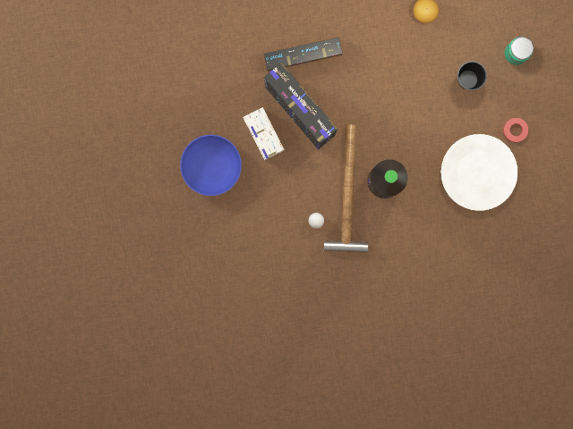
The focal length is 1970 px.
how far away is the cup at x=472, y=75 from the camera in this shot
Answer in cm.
495 cm
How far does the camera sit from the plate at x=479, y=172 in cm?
494 cm
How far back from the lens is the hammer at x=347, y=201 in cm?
492 cm
